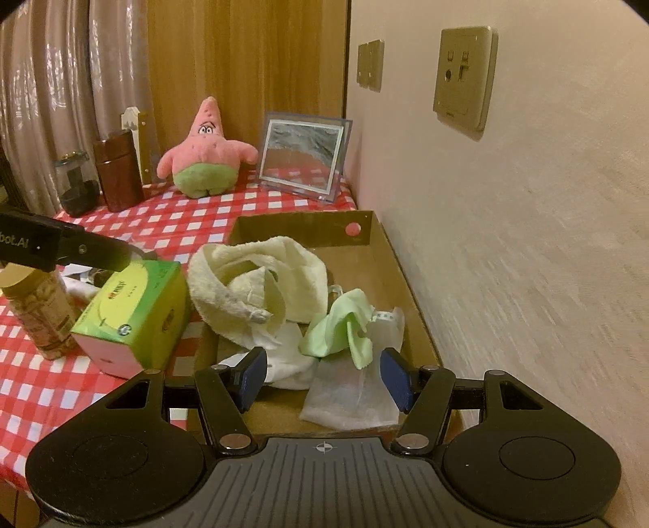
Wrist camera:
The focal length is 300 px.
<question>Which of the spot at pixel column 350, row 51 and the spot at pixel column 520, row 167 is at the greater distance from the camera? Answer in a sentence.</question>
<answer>Comparing how far the spot at pixel column 350, row 51 and the spot at pixel column 520, row 167 are from the camera, the farther is the spot at pixel column 350, row 51.</answer>
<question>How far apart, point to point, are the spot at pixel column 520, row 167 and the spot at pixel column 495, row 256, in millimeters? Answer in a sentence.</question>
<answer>The spot at pixel column 520, row 167 and the spot at pixel column 495, row 256 are 65 mm apart.</answer>
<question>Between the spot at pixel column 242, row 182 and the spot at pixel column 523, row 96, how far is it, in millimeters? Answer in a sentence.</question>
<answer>Between the spot at pixel column 523, row 96 and the spot at pixel column 242, row 182, the distance is 667 mm.</answer>
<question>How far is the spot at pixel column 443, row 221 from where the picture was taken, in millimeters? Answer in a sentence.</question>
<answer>The depth at the spot at pixel column 443, row 221 is 263 mm.</answer>
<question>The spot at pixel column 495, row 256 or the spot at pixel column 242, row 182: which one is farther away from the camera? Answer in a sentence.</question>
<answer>For the spot at pixel column 495, row 256 versus the spot at pixel column 242, row 182, the deeper object is the spot at pixel column 242, row 182.</answer>
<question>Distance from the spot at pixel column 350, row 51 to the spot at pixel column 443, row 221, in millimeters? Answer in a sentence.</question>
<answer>Measured in 3D, the distance from the spot at pixel column 443, row 221 to the spot at pixel column 350, row 51 is 574 mm.</answer>
